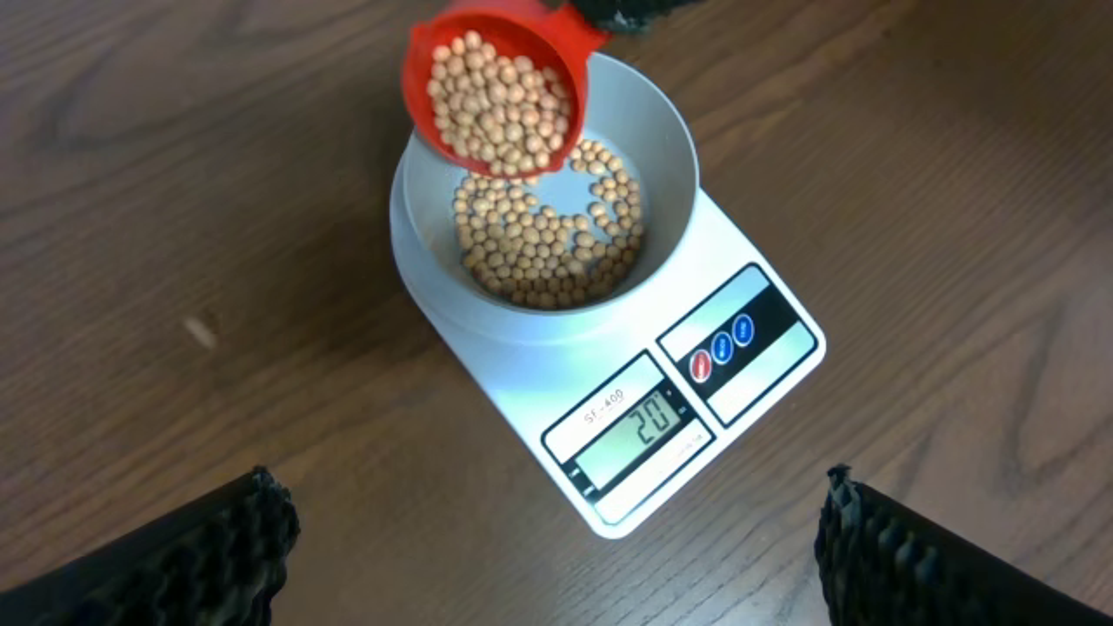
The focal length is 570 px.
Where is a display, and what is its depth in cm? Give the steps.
Pixel: (651, 418)
Edges: (586, 474), (669, 405)
Apparent size = √((669 - 586)² + (474 - 405)²) = 108 px
Real size ≈ 5.1 cm
Depth = focal length × real size / apparent size = 570 × 5.1 / 108 = 26.9 cm
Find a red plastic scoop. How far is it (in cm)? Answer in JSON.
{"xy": [553, 37], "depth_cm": 17.1}
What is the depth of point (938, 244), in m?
0.318
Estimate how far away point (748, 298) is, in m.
0.286
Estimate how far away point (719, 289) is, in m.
0.285
